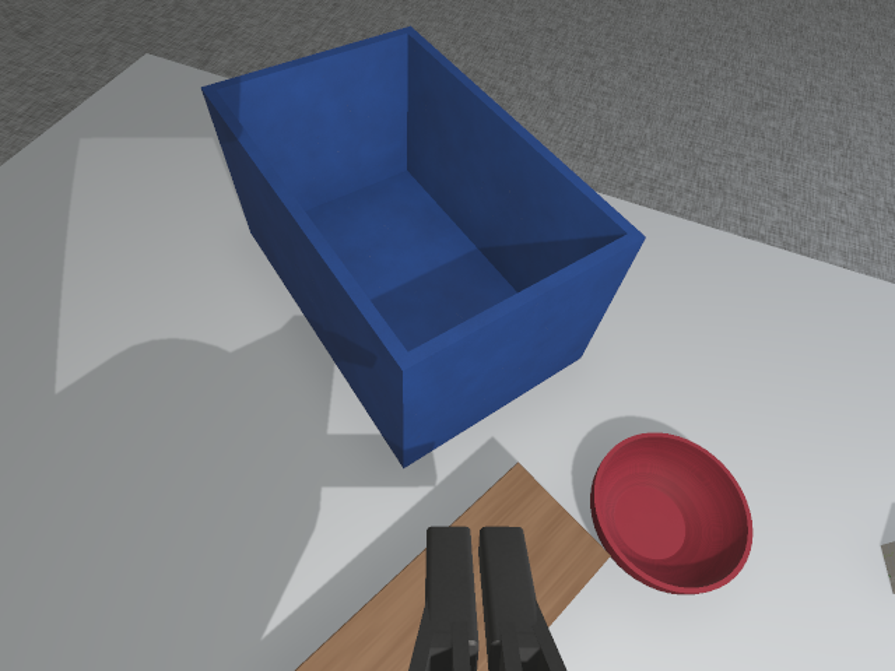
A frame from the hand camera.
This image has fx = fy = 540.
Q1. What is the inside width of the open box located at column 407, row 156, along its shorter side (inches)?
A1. About 6 inches.

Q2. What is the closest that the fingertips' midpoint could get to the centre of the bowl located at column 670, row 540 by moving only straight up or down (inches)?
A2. About 7 inches.

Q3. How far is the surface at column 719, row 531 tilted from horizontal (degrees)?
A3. About 55°.

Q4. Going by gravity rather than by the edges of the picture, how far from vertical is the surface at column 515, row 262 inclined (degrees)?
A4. About 0°.

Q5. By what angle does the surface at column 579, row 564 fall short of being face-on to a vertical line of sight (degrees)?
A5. About 0°.

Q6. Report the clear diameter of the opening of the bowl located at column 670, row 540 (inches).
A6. About 4 inches.

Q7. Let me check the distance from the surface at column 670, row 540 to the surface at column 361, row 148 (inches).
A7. About 16 inches.

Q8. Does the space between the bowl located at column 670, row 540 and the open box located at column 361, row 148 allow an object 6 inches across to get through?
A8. No.

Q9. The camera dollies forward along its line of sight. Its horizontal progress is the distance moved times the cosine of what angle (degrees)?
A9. About 57°.

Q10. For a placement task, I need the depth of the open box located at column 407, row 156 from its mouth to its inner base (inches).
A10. About 6 inches.

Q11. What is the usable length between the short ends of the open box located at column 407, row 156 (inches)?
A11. About 10 inches.

